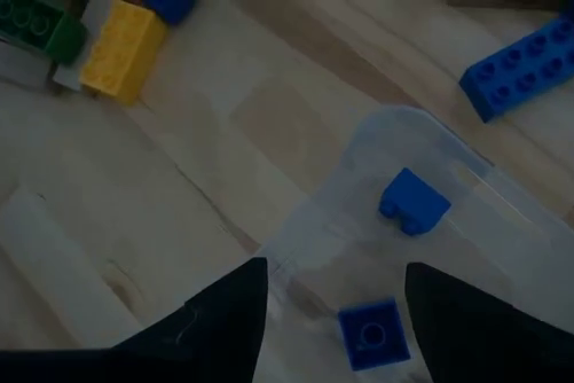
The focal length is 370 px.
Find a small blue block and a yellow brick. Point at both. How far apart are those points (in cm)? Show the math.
Small blue block: pixel (375, 342), depth ≈ 20.2 cm
Yellow brick: pixel (115, 70), depth ≈ 25.1 cm
Offset in the image plane ≈ 23.6 cm
Depth offset = 25.1 − 20.2 = 4.9 cm
Distance = √(offset in the image plane² + depth offset²) = √(23.6² + 4.9²) = 24.1 cm
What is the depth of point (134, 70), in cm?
25.6
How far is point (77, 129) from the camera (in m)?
0.272
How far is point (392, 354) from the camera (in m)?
0.199
